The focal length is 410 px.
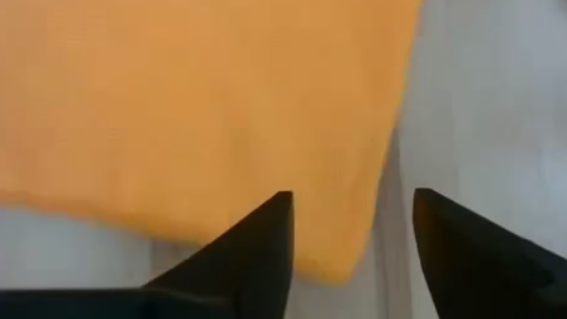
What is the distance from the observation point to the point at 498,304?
0.211 ft

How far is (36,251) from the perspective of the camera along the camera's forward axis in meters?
0.16

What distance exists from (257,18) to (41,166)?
0.331 feet

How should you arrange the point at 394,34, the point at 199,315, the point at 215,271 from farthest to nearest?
the point at 394,34
the point at 215,271
the point at 199,315

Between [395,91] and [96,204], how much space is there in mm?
131

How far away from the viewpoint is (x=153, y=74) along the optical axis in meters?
0.16

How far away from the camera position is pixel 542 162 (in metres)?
0.20

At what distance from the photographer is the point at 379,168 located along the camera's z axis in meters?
0.18

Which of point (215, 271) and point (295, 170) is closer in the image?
point (215, 271)

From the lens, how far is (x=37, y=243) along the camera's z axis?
0.16 metres

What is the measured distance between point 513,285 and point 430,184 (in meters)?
0.13

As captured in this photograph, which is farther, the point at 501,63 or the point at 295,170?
the point at 501,63

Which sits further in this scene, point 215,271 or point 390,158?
point 390,158

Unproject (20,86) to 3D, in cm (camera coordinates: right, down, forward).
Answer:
(-9.6, -2.7, 15.6)

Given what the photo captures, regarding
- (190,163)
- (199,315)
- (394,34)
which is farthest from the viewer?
(394,34)

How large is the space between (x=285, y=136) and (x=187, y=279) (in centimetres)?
11.2

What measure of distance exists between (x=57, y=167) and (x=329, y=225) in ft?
0.35

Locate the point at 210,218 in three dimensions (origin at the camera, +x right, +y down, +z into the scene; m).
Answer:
(-0.028, 0.023, 0.162)

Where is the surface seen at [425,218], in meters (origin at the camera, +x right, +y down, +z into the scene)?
(0.033, 0.013, 0.093)

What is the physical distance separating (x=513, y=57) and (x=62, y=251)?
0.720ft

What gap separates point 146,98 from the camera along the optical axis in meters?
0.16

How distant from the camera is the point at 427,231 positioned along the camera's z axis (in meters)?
0.09

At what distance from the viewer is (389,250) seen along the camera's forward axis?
0.18 metres
